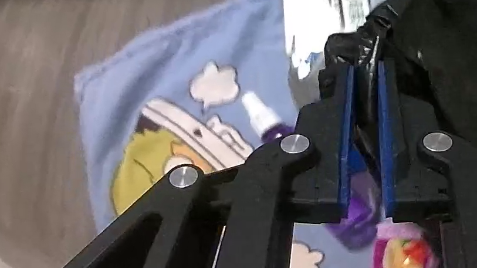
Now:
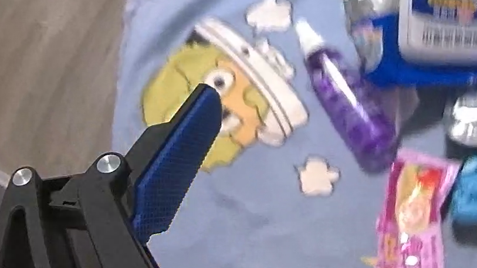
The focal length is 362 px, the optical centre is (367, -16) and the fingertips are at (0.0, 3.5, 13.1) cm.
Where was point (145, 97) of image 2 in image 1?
[113, 196]
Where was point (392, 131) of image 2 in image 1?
[368, 209]
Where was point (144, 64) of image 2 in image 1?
[103, 160]
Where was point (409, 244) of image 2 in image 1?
out of view
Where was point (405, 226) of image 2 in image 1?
out of view
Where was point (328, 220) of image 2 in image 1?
out of view
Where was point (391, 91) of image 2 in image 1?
[360, 170]
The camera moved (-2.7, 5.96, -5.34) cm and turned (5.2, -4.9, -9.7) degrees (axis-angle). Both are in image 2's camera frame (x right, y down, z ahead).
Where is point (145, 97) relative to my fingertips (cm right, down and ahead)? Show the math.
Match in image 1: (113, 196)
Lens distortion: too large to triangulate
Estimated depth ≈ 26.3 cm
Right of the camera ≈ -19.5 cm
Down from the camera ≈ 9.9 cm
Offset = (right, down, depth) - fingertips = (-19.5, 9.9, 26.3) - (0.0, 3.5, 13.1) = (-19.5, 6.4, 13.2) cm
Would the fingertips close on that exact spot? no
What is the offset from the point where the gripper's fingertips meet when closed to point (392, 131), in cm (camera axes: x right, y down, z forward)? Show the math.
Match in image 1: (368, 209)
Lens distortion: too large to triangulate
Estimated depth ≈ 24.2 cm
Right of the camera ≈ 1.8 cm
Down from the camera ≈ 10.4 cm
Offset = (right, down, depth) - fingertips = (1.8, 10.4, 24.2) - (0.0, 3.5, 13.1) = (1.8, 6.9, 11.1) cm
Would the fingertips close on that exact spot? no
